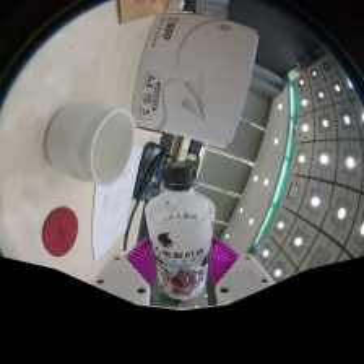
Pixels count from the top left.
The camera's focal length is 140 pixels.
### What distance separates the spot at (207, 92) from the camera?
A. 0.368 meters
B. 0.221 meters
B

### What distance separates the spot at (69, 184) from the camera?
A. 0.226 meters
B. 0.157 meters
B

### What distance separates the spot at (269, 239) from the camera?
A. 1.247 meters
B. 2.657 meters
B

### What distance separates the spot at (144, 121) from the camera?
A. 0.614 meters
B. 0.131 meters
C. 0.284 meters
C

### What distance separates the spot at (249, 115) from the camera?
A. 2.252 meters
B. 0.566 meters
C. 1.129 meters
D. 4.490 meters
D

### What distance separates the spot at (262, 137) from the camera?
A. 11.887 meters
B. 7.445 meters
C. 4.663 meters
C

